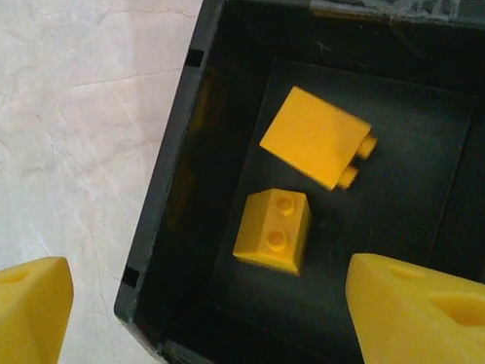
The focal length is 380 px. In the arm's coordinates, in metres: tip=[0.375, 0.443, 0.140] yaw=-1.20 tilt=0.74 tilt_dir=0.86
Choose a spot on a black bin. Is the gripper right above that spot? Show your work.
Black bin: at (188, 190)
Going straight down, the gripper lands at: (284, 240)
Error right in the picture ≈ -0.033 m
Error up in the picture ≈ 0.023 m
Picture right, in the arm's axes = (cos(yaw), sin(yaw)) = (cos(-1.20), sin(-1.20)) = (0.362, -0.932)
Picture up, in the arm's axes = (-sin(yaw), cos(yaw)) = (0.932, 0.362)
Move = error right · picture right + error up · picture up = -0.033 · (0.362, -0.932) + 0.023 · (0.932, 0.362) = (0.009, 0.039) m
Goal = tip + move = (0.375, 0.443) + (0.009, 0.039) = (0.384, 0.482) m
Distance to move = √(0.009² + 0.039²) = 0.040 m
Lined up (within 0.02 m)? 0.040 ≥ 0.02, so no
